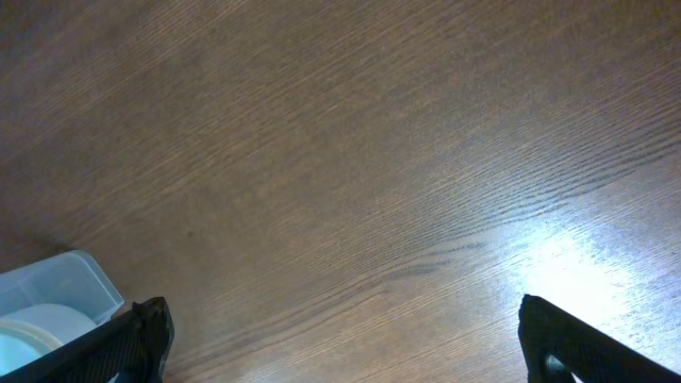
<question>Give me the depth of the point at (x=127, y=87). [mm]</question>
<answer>Around 293 millimetres</answer>
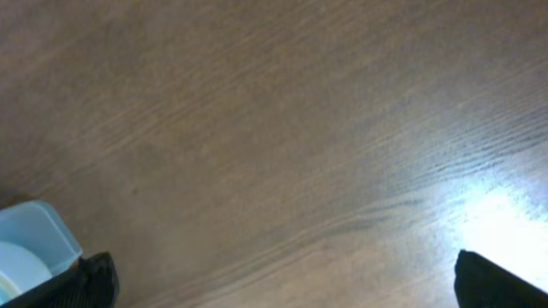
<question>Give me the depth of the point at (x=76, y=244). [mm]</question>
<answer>Around 335 millimetres</answer>
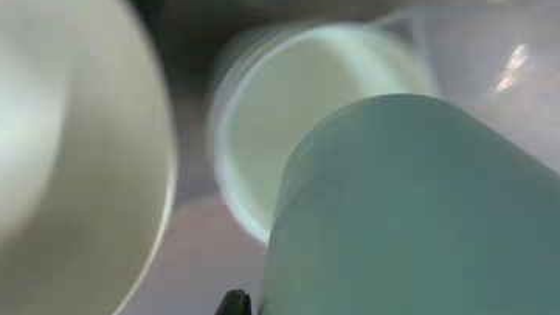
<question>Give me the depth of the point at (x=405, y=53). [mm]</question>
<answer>Around 282 millimetres</answer>
